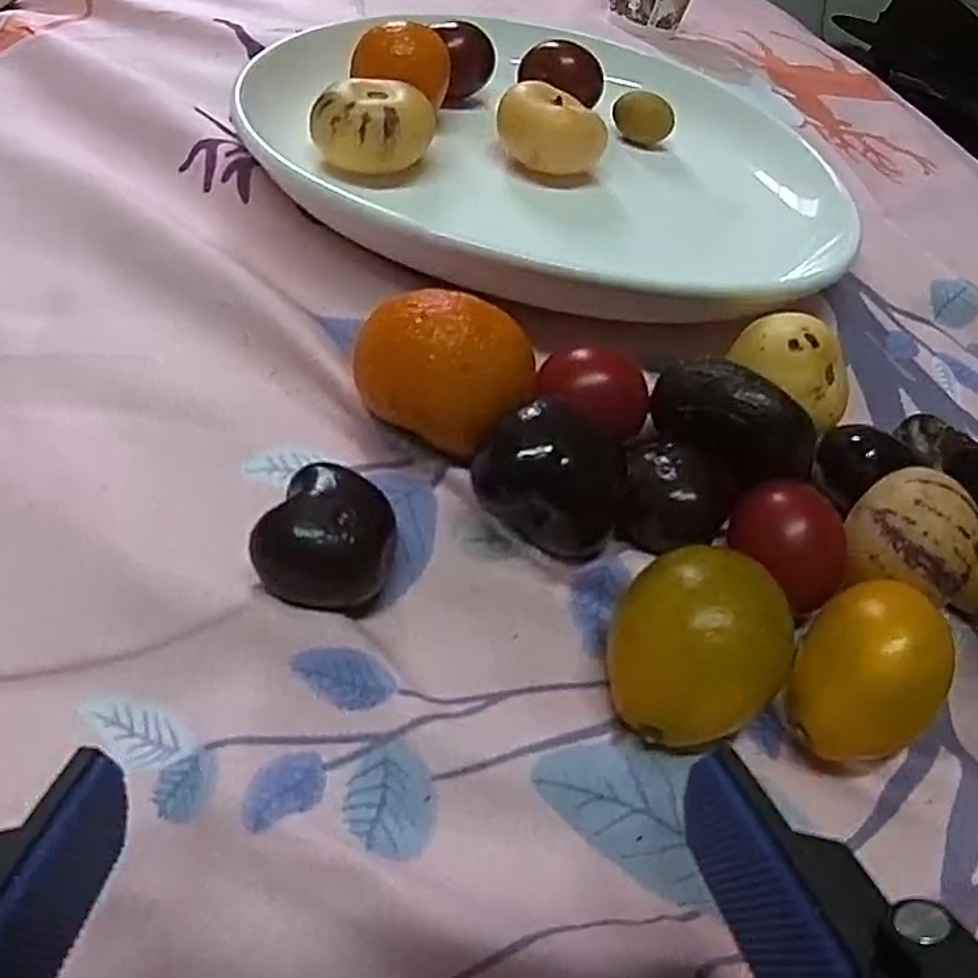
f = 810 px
### Work out how far the orange seen at (442, 363) is from the white plate seen at (727, 220).
A: 3.9 in
B: 7.8 in
C: 2.0 in
B

### To pick up the orange seen at (442, 363), how wide is it across?
A: 1.0 in
B: 4.0 in
C: 1.6 in
D: 2.5 in
C

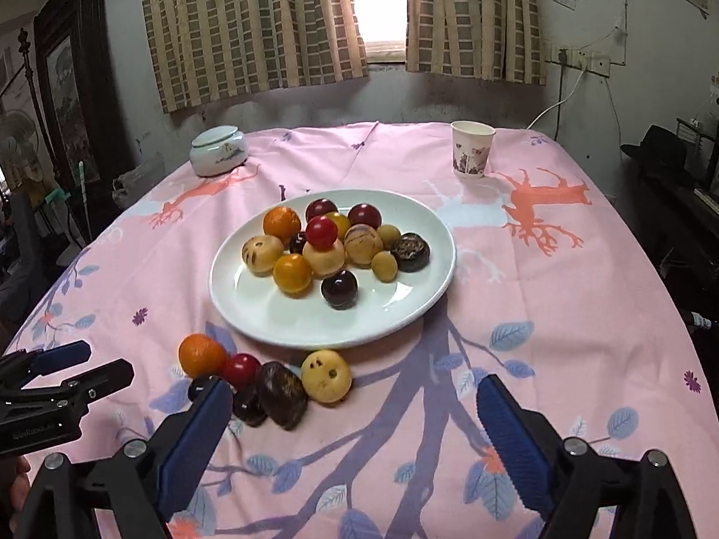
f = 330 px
### Work out how far the dark brown fruit seen at (412, 253) is from the red tomato seen at (320, 231).
A: 5.5 in
B: 3.7 in
C: 2.4 in
D: 1.6 in
B

### To pick up the dark brown fruit seen at (412, 253), how wide is it across?
A: 2.6 in
B: 1.4 in
C: 4.9 in
B

